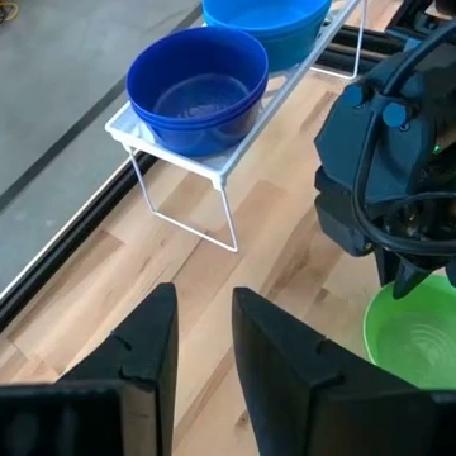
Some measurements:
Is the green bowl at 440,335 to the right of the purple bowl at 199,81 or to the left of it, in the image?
right
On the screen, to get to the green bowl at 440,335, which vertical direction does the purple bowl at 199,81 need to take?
down
